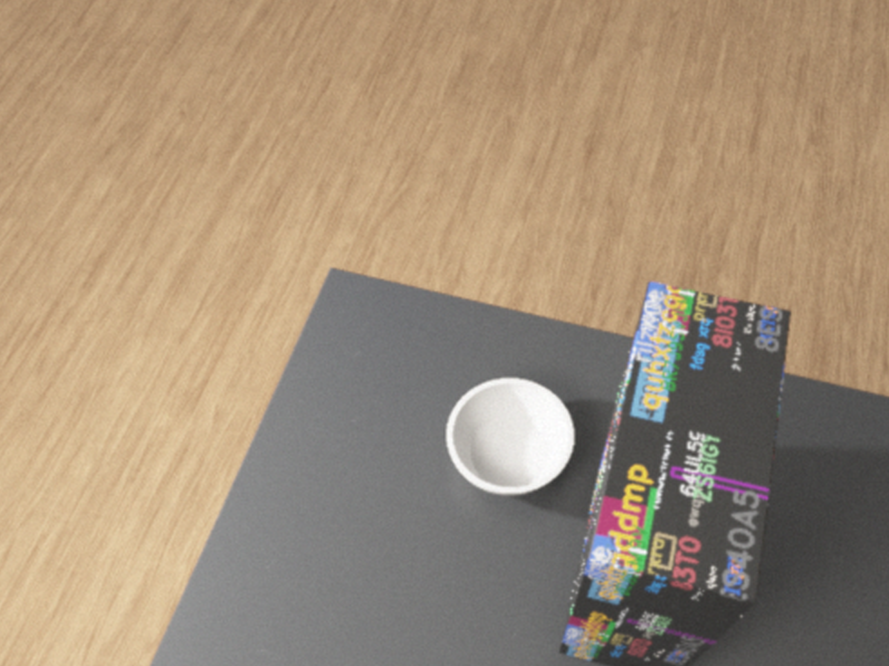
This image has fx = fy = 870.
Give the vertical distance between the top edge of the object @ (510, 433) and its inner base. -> 2.8 cm
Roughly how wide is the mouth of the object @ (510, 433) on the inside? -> 7.6 cm
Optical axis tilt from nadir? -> 32°
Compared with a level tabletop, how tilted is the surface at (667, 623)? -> 90°
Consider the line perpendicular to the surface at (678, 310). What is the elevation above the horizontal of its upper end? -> 90°
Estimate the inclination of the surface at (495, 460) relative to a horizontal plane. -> 0°
